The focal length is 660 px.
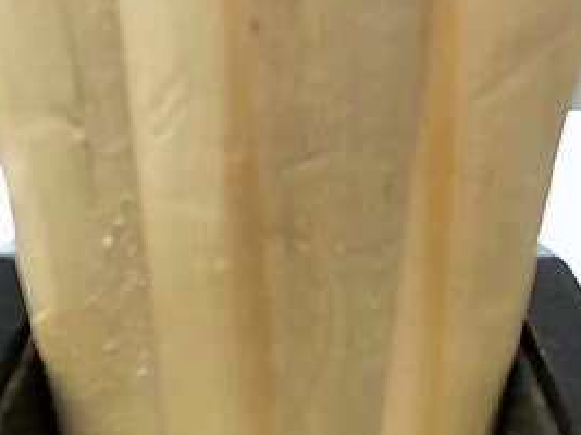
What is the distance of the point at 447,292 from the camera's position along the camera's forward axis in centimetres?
5.7

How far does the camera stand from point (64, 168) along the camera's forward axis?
5.4cm

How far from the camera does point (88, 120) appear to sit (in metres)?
0.05

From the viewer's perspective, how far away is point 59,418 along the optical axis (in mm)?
64

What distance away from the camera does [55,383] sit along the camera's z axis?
2.46 inches

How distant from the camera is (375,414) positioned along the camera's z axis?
62mm

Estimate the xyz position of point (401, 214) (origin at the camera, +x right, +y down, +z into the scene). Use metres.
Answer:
(0.009, 0.000, 0.054)

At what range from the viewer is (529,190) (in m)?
0.06

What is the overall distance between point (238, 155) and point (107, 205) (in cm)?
1.2

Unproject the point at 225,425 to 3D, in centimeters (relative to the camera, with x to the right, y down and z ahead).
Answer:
(-0.6, 1.9, 6.2)

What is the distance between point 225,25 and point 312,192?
1.5cm

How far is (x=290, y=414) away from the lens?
62 mm

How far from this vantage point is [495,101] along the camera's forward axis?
5.1 centimetres

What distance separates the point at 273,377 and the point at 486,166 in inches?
1.04

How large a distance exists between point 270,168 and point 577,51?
0.03m

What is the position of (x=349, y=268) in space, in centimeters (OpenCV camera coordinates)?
(0.5, 0.4, 5.6)
